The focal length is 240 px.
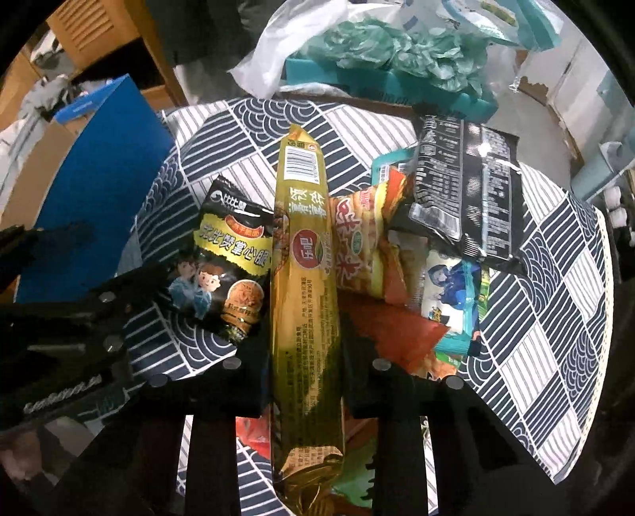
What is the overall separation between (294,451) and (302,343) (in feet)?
0.141

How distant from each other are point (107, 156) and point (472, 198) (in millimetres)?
273

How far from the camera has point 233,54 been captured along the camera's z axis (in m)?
0.426

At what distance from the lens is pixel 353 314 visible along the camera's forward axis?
13.3 cm

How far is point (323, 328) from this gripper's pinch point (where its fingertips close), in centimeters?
3.6

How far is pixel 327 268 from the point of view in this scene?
110mm

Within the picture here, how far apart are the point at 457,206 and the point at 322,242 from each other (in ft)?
0.248

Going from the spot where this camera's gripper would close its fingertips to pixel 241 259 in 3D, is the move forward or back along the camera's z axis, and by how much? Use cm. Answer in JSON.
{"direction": "forward", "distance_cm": 3.4}

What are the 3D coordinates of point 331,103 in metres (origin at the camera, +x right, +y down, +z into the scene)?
(0.024, -0.155, 0.212)

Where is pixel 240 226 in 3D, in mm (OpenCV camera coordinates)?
(-48, -22, 172)

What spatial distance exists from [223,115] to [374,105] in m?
0.229

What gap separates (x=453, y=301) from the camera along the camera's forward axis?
11.8 centimetres

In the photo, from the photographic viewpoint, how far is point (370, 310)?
0.130 metres

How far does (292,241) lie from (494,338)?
0.647 ft

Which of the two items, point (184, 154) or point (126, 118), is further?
point (184, 154)

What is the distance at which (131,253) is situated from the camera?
7.35 inches

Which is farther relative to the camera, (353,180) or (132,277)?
(353,180)

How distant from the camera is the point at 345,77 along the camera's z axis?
27.3cm

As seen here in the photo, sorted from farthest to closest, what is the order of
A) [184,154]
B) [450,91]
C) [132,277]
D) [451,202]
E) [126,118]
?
[450,91]
[184,154]
[126,118]
[451,202]
[132,277]

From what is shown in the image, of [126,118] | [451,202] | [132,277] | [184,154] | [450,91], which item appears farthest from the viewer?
[450,91]

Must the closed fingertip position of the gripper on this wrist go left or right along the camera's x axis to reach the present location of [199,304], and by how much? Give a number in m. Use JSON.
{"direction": "left", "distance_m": 0.076}

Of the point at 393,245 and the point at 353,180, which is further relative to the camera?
the point at 353,180

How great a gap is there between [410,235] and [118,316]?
147 mm

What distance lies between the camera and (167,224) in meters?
0.187

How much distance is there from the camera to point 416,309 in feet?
0.415

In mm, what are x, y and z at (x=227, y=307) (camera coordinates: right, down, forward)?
(-53, 34, 155)

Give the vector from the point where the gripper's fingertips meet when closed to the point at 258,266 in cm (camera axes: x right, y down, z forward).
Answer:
(-3.4, -3.0, 3.5)
